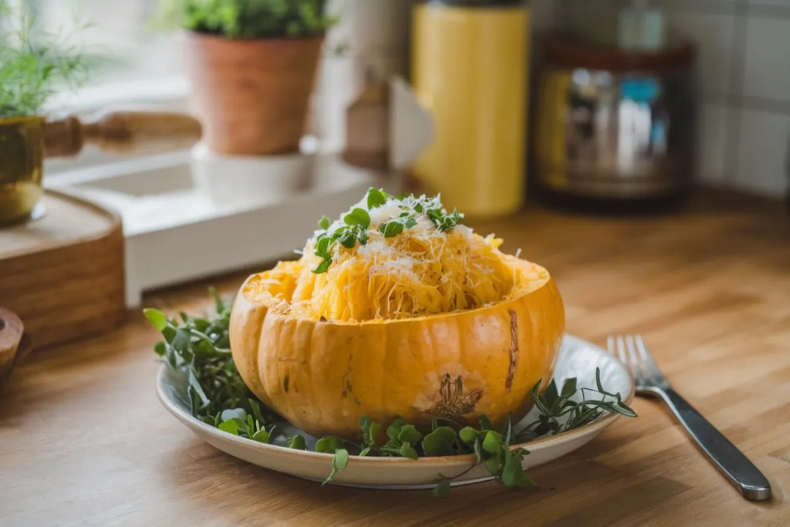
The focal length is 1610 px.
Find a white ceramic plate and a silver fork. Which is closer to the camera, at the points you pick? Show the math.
White ceramic plate: pixel (421, 470), depth ≈ 81.5 cm
Silver fork: pixel (690, 419), depth ≈ 93.5 cm
Comparison: 81.5 < 93.5
Closer: white ceramic plate
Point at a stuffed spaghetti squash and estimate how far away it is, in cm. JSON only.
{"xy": [395, 321], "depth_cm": 83.0}
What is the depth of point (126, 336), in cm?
112.4
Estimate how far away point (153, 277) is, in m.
1.210
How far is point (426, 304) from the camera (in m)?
0.847
